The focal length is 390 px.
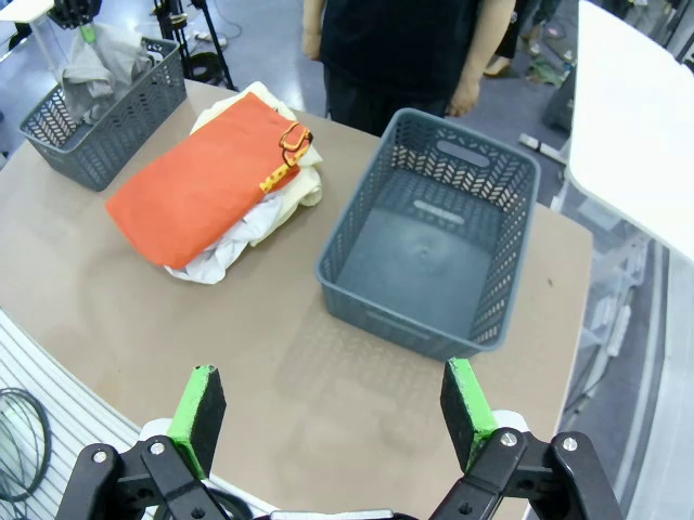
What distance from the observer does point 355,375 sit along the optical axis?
1.646 ft

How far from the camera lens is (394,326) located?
45.6cm

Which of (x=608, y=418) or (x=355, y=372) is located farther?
(x=608, y=418)

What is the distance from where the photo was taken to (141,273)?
0.546 metres

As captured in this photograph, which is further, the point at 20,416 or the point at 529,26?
the point at 529,26

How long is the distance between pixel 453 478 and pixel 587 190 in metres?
0.586

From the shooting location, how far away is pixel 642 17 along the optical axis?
71.59 inches

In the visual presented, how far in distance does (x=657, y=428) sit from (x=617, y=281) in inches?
27.46

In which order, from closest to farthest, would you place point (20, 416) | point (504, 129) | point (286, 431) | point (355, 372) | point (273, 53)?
point (286, 431) → point (355, 372) → point (20, 416) → point (504, 129) → point (273, 53)

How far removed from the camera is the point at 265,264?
0.561 m

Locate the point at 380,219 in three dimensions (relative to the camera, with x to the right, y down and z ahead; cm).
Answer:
(5.1, -7.7, 59.7)

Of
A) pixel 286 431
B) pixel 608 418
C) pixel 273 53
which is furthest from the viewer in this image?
pixel 273 53

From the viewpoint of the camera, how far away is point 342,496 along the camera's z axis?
1.428ft

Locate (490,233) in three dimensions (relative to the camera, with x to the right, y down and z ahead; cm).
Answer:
(22.8, -5.8, 59.7)

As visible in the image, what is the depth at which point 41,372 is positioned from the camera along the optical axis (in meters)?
0.596

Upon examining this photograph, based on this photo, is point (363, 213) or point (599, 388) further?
point (599, 388)

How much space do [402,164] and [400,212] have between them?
0.296ft

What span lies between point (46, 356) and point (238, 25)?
8.182 ft

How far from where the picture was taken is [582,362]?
141.6cm

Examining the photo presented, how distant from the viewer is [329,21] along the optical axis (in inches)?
30.22

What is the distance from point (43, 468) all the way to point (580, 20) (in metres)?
1.949

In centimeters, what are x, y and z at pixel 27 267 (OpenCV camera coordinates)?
(-56.9, -0.5, 53.8)

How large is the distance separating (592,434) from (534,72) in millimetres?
2225
